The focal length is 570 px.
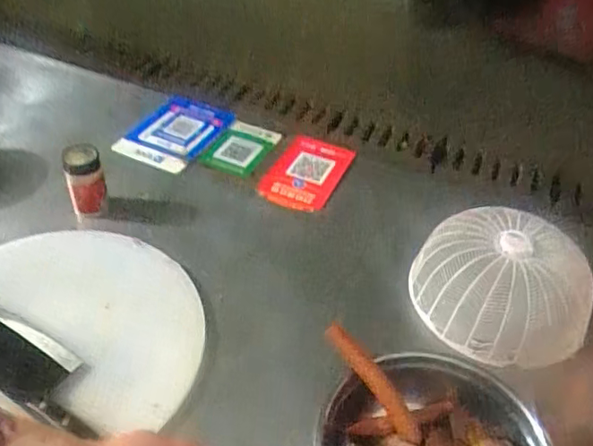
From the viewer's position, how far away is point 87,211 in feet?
3.005

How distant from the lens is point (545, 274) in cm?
72.2

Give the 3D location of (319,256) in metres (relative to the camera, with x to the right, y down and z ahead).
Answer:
(0.035, 0.051, 0.868)

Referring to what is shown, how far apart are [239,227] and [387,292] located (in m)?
0.277

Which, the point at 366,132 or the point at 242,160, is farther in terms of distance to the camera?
the point at 366,132

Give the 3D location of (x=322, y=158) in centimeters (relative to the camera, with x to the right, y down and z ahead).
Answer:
(4.7, -12.1, 105.6)

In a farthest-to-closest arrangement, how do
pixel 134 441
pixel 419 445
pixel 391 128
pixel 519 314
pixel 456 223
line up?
1. pixel 391 128
2. pixel 456 223
3. pixel 519 314
4. pixel 419 445
5. pixel 134 441

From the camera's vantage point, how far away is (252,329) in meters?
0.809

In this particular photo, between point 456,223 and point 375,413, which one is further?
point 456,223

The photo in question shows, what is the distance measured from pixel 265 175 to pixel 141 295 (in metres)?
0.301

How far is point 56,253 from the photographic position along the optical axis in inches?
33.08

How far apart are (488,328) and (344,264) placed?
0.715 feet

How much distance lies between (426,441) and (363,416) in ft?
0.272

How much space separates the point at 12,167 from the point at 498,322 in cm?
86.0

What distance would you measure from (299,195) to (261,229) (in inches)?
3.92

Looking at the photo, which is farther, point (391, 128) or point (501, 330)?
point (391, 128)

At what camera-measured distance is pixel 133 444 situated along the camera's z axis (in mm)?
492

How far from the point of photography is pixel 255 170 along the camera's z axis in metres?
0.986

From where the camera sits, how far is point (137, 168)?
3.516 ft

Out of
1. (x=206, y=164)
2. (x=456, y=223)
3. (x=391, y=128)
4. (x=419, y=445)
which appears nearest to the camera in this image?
(x=419, y=445)

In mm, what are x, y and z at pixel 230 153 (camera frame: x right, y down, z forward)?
(-125, -131, 1074)

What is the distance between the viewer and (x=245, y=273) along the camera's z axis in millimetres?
872

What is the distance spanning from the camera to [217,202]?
99.6cm
